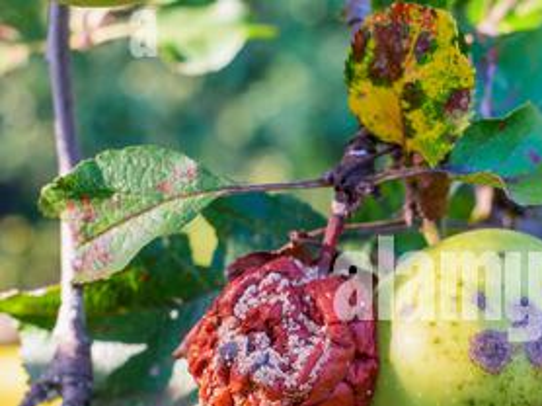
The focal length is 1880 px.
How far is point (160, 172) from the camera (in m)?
0.493
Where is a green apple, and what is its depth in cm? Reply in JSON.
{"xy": [480, 358], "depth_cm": 47.9}
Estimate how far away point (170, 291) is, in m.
0.573
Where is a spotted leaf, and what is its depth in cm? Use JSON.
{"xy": [127, 203], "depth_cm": 49.2}
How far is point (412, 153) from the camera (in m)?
0.508
